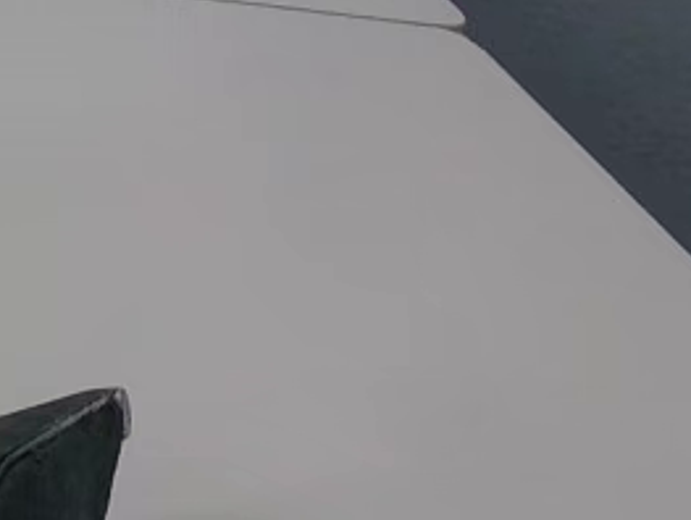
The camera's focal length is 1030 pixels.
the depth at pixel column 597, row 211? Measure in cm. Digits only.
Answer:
31
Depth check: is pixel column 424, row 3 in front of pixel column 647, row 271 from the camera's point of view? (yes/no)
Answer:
no
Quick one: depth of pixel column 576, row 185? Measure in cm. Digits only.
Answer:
32
